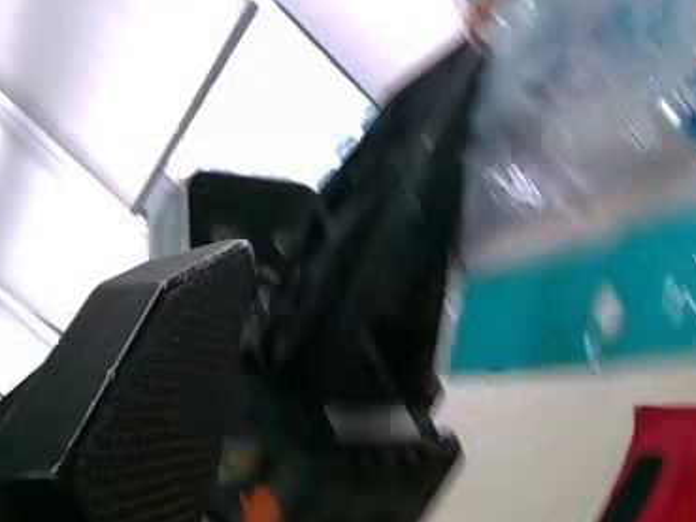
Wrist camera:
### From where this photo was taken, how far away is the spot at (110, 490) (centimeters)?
approximately 6.5 cm

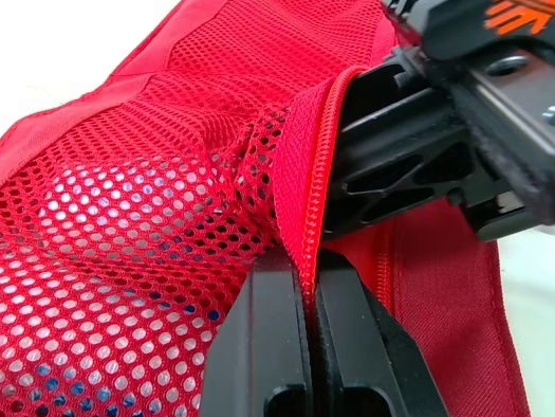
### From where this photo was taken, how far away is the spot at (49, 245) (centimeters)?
approximately 11.1 cm

